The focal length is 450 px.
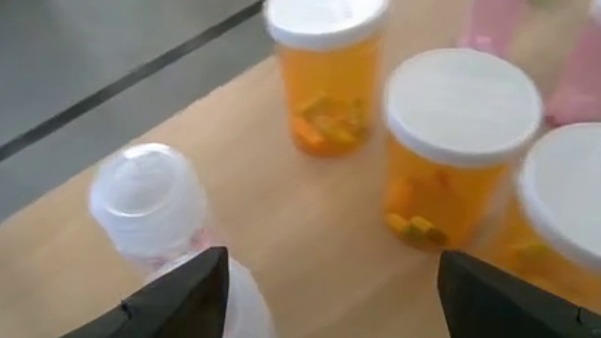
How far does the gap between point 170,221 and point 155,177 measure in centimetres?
1.5

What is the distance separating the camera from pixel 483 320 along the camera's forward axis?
3.30 inches

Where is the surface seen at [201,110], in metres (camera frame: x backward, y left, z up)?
(-0.235, 0.051, 0.030)

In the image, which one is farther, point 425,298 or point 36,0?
point 36,0

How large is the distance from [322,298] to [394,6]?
188mm

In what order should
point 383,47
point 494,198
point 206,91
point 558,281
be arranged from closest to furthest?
point 558,281
point 494,198
point 383,47
point 206,91

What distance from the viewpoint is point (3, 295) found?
0.586 ft

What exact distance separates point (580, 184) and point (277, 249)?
0.367 ft

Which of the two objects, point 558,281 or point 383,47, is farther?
point 383,47

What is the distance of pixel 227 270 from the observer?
10.1 cm

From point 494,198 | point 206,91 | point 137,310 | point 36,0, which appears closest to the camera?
point 137,310

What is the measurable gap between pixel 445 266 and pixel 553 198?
36mm

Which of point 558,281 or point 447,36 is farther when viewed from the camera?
point 447,36

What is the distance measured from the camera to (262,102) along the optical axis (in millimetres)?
235

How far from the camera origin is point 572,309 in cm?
7.2

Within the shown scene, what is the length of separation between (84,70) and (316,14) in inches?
74.50

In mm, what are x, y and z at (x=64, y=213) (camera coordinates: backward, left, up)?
(-200, 105, -20)

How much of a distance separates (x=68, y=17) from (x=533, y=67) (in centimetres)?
222.3

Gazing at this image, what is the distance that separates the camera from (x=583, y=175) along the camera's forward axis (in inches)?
4.55

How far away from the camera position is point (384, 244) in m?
0.182

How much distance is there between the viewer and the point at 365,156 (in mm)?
209

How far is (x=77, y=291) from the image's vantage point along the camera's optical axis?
0.178m

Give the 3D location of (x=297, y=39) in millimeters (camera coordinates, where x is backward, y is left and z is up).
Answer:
(-159, 1, 45)
